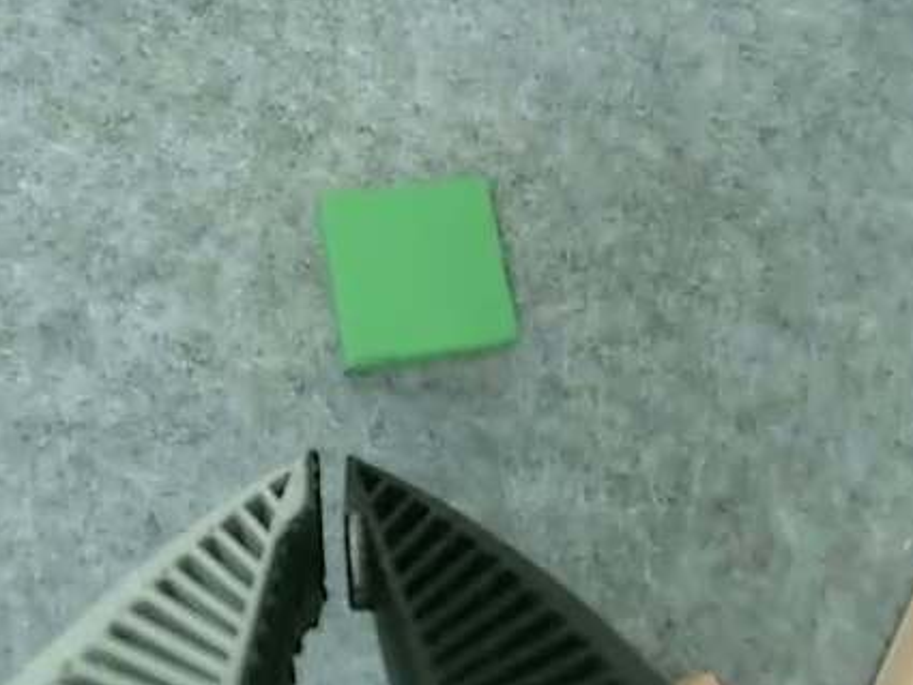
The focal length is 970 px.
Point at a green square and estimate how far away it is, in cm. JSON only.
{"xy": [417, 269], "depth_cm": 17.3}
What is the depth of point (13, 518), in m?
0.162
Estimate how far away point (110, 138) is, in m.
0.170
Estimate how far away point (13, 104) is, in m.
0.167
